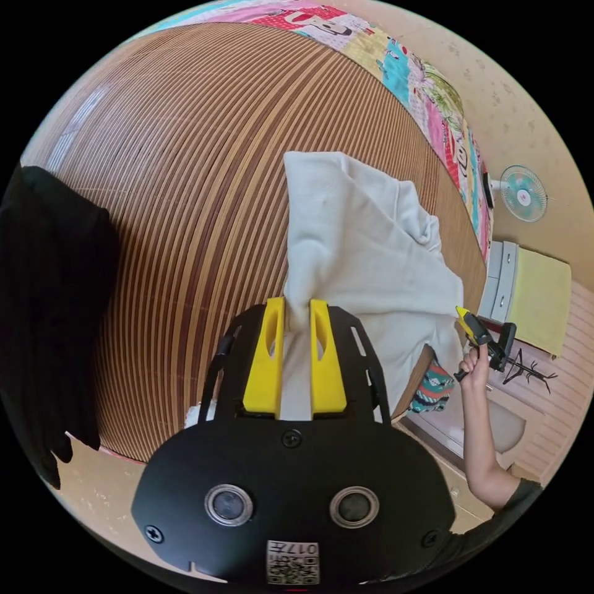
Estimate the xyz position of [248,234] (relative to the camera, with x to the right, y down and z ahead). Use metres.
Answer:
(-0.052, -0.067, 0.159)

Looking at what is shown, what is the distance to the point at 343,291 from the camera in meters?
0.22

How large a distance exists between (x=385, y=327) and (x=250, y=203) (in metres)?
0.28

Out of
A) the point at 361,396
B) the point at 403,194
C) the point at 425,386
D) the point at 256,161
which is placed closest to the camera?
the point at 361,396

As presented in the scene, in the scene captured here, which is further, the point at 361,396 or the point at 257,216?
the point at 257,216

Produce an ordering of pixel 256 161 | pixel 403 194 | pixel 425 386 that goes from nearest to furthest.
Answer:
pixel 256 161, pixel 403 194, pixel 425 386

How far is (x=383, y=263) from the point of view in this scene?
24.0 cm

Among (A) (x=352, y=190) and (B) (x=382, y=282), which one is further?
(B) (x=382, y=282)

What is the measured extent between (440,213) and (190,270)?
51.6cm

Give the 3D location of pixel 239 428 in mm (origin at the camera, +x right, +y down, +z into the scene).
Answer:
(-21, 43, 47)

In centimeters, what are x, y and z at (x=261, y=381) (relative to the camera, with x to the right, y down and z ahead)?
(-1.7, 3.4, 7.0)

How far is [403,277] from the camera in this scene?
0.27 meters

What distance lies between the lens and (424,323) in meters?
0.34

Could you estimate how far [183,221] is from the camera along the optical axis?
12.7 centimetres

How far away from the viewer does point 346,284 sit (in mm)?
217

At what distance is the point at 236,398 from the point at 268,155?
0.691 feet

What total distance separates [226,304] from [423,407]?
748 millimetres

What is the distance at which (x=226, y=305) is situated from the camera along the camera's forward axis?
16.5cm

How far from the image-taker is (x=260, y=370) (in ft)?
0.24

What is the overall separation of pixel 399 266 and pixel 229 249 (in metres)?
0.26

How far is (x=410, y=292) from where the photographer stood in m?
0.28

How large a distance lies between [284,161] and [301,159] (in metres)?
0.02

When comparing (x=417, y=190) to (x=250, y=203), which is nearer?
(x=250, y=203)
